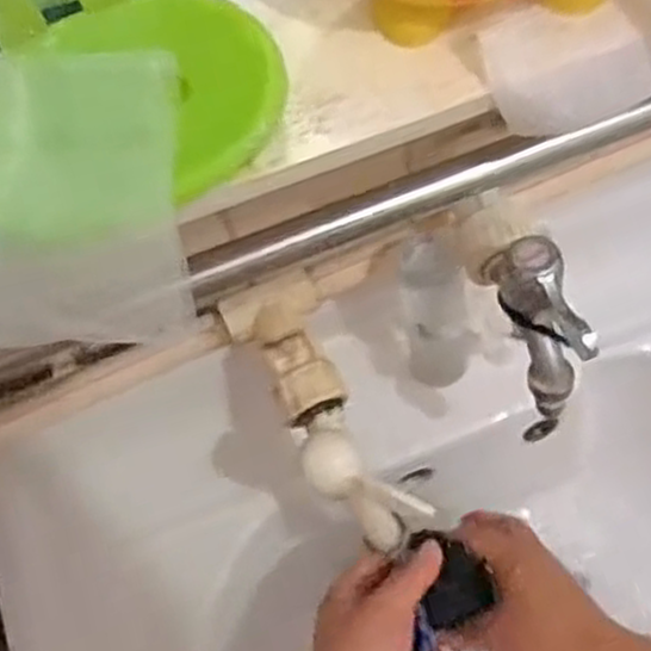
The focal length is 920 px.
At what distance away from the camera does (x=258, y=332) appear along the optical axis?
0.52 metres

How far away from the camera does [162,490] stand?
22.55 inches

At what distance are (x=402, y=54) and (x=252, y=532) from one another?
1.209ft

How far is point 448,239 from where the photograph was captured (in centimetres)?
46.6

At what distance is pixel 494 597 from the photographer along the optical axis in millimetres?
527

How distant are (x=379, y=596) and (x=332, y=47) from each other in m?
0.30

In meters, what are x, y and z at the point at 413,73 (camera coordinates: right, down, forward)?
(0.031, -0.089, 0.316)

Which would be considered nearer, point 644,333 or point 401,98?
point 401,98

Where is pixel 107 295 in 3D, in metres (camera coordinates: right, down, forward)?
(-0.066, -0.010, 0.286)

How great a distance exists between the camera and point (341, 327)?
61.1cm

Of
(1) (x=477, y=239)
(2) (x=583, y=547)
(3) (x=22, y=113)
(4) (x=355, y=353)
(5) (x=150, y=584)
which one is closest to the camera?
(3) (x=22, y=113)

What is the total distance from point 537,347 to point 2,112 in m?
0.26

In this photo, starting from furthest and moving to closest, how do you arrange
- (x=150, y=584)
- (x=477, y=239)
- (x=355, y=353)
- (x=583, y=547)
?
1. (x=583, y=547)
2. (x=355, y=353)
3. (x=150, y=584)
4. (x=477, y=239)

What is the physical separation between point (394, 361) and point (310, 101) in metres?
0.33

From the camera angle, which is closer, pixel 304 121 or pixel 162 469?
pixel 304 121

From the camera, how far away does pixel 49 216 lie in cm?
28.4

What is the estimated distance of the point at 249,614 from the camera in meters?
0.59

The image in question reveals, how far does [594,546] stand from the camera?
683 mm

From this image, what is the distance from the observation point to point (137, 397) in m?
0.57

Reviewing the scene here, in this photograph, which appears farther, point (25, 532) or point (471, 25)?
point (25, 532)

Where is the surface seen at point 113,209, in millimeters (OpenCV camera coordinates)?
(-65, -36, 287)

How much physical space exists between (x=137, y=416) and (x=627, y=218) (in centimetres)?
39.2

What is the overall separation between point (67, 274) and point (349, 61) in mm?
122
